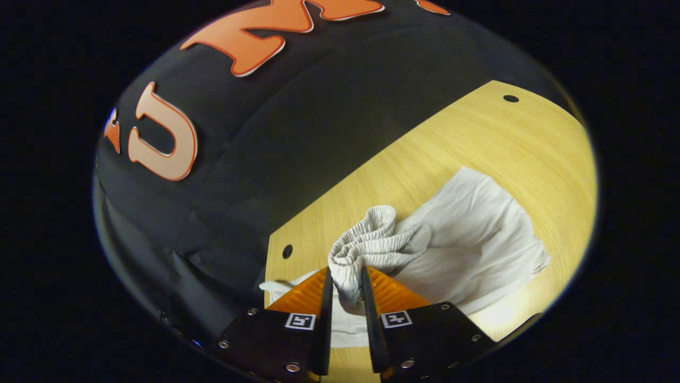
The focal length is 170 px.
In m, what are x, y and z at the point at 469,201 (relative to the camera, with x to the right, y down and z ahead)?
(0.173, 0.009, 0.183)

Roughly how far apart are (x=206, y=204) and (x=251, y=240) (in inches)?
10.00

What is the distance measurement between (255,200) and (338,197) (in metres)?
0.26

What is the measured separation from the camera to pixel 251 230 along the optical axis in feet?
1.86

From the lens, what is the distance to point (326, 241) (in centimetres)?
38.4

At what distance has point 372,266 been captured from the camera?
0.462 ft

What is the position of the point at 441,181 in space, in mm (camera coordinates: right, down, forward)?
(178, -29, 264)

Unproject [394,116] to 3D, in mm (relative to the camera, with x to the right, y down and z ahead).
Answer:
(138, -231, 380)

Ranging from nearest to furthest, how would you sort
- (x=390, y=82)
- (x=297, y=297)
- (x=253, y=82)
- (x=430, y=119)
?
(x=297, y=297) → (x=253, y=82) → (x=390, y=82) → (x=430, y=119)

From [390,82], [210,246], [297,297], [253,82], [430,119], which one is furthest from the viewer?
[210,246]

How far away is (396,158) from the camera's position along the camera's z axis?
38.5 cm

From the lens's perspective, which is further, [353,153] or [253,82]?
[353,153]

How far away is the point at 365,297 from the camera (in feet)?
0.28

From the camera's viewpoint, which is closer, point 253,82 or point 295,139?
point 253,82

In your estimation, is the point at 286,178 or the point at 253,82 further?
the point at 286,178

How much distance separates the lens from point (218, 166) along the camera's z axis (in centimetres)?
35.6

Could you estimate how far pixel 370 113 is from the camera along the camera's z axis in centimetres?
36.3

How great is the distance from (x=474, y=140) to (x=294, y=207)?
0.53 meters

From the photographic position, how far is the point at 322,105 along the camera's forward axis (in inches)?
12.79

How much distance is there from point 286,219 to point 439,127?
1.850 ft

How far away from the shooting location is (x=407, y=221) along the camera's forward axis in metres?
0.24

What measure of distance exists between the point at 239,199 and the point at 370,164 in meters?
0.41

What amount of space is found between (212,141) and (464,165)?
1.768 ft
